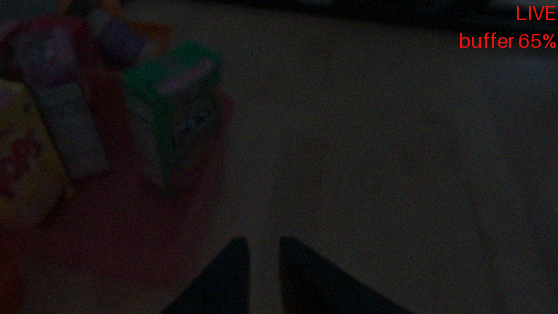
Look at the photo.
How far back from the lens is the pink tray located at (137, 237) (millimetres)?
339 mm.
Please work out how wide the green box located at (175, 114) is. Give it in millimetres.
74 mm.
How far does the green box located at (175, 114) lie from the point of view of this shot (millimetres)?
298 mm.
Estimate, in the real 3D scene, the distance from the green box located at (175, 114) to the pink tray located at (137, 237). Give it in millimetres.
115 mm.
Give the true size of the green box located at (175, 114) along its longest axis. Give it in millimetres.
121 mm.
